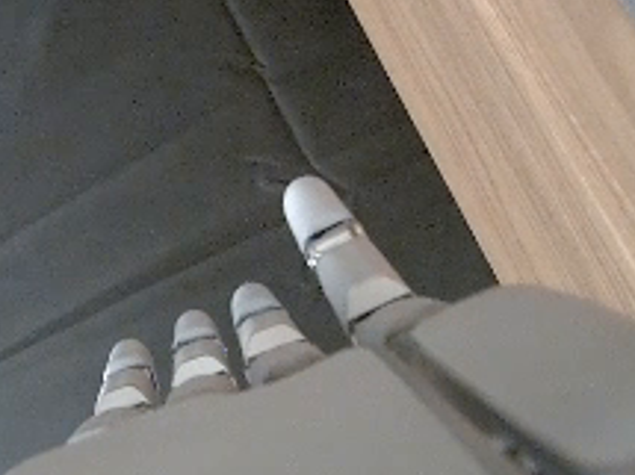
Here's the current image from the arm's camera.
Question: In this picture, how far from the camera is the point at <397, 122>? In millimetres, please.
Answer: About 577 millimetres

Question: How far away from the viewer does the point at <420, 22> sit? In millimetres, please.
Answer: About 453 millimetres

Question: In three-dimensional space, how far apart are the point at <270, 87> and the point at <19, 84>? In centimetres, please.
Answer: About 22.5 centimetres

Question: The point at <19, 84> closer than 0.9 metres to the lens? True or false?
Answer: True

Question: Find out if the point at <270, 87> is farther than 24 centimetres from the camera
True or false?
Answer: True

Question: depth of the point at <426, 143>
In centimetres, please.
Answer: About 53.4 centimetres

